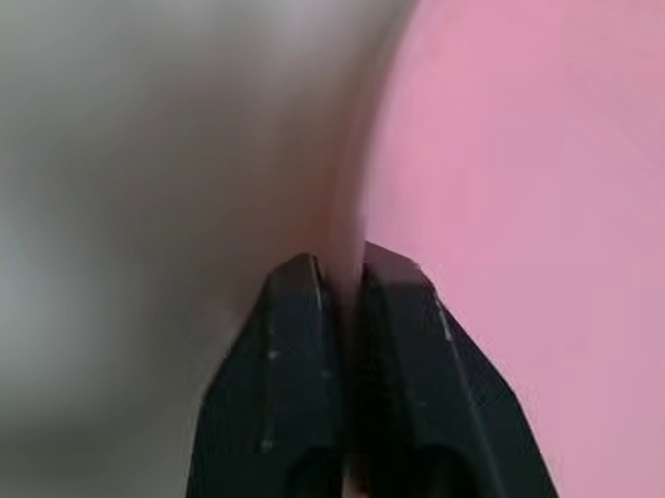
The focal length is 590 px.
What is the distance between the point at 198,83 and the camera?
0.361 ft

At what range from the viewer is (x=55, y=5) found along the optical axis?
9.6 centimetres

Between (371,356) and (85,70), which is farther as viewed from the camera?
(85,70)

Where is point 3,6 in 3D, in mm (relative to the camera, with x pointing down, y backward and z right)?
(-40, -90, -54)

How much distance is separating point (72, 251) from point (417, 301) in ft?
0.18

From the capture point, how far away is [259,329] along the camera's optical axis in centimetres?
7.0

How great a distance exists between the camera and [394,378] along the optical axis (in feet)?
0.21

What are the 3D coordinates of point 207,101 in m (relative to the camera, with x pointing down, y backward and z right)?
(-0.028, -0.110, -0.024)

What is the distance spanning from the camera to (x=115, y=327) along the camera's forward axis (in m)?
0.09

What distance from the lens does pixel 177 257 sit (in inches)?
3.93

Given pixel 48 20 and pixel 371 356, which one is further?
pixel 48 20

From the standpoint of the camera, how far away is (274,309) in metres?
0.07

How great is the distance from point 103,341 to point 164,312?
0.036 ft

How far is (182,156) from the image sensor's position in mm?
104

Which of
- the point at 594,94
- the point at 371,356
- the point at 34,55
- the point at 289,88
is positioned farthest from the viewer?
the point at 594,94

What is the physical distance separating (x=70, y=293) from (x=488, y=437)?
6.3cm

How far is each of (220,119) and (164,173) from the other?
0.056ft

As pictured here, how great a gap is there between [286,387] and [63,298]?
1.75 inches

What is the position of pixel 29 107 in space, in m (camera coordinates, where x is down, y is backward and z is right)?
(-0.023, -0.090, -0.049)

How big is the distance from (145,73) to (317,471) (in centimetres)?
7.7

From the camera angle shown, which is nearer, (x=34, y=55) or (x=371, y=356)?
(x=371, y=356)

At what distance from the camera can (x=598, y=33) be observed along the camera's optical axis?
15.7 centimetres

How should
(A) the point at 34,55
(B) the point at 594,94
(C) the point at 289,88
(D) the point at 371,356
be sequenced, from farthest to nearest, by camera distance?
1. (B) the point at 594,94
2. (C) the point at 289,88
3. (A) the point at 34,55
4. (D) the point at 371,356
